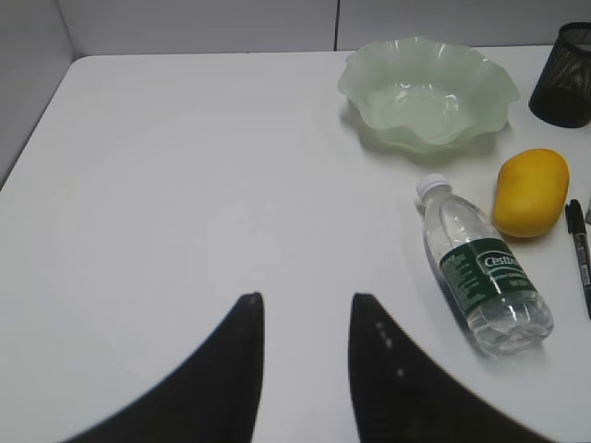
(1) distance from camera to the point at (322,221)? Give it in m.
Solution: I'd say 0.466 metres.
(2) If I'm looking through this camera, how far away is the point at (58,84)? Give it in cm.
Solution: Maybe 63.1 centimetres.
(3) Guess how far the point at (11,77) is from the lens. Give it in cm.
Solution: Around 52.3 centimetres.
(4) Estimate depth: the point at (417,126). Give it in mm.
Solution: Roughly 575 millimetres from the viewpoint.
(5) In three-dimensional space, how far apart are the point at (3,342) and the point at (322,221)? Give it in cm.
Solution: It's about 29.7 centimetres.
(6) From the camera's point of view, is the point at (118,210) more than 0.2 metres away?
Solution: yes
